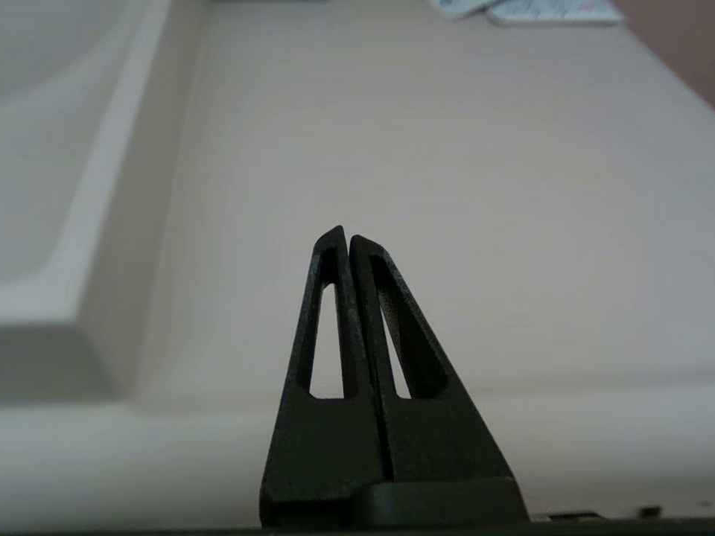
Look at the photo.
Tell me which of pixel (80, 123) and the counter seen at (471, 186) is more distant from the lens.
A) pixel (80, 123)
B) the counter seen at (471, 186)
A) pixel (80, 123)
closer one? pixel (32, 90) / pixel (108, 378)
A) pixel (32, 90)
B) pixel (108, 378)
B) pixel (108, 378)
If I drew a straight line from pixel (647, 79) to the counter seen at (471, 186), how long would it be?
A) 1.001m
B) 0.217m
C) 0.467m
B) 0.217m
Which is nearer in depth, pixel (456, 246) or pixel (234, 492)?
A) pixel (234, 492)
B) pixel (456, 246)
A) pixel (234, 492)
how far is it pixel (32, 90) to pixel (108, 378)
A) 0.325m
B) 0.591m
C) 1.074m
A) 0.325m
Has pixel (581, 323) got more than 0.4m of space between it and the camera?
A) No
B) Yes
A) No
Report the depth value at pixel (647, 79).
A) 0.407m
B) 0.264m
A) 0.407m
